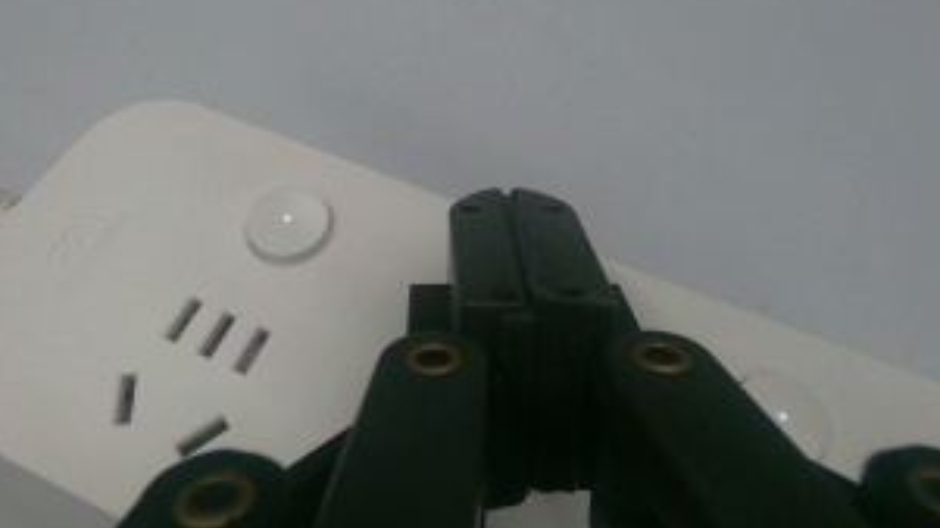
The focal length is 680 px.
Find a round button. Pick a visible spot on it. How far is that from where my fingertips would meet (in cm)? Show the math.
Where the fingertips would meet: pixel (486, 245), depth ≈ 11.2 cm
Round button: pixel (288, 223), depth ≈ 11.3 cm
Ahead = object depth - fingertip depth = 11.3 - 11.2 = 0.1 cm
Right of the fingertips ≈ -3.3 cm
Down from the fingertips ≈ -0.4 cm
Distance = sqrt(ahead^2 + right^2 + down^2) = sqrt(0.1^2 + (-3.3)^2 + (-0.4)^2) = 3.3 cm
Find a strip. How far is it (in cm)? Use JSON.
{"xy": [132, 317], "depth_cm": 10.6}
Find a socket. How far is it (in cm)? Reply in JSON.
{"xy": [185, 370], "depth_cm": 10.1}
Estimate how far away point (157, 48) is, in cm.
18.0
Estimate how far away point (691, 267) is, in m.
0.149
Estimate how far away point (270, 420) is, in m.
0.097
